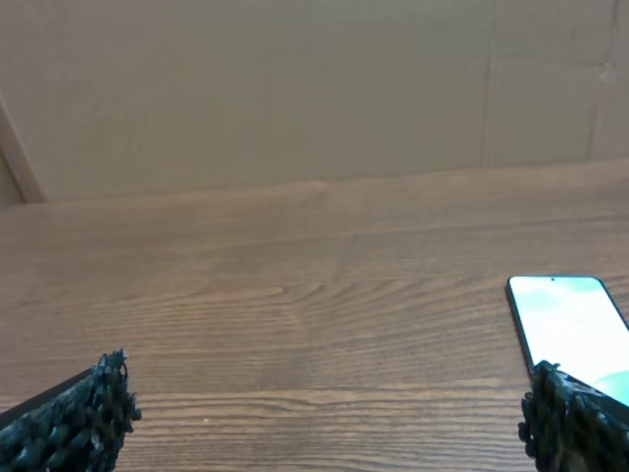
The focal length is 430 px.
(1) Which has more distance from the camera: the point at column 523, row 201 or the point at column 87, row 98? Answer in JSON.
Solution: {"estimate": "point at column 87, row 98"}
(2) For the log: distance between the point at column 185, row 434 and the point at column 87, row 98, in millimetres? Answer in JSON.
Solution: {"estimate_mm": 487}
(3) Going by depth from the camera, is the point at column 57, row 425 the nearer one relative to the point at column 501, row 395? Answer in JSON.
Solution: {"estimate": true}
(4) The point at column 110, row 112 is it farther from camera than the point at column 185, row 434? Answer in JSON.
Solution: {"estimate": true}
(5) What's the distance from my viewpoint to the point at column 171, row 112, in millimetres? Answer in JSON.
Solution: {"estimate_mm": 582}
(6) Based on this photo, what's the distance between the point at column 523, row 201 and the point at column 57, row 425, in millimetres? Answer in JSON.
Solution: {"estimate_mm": 509}
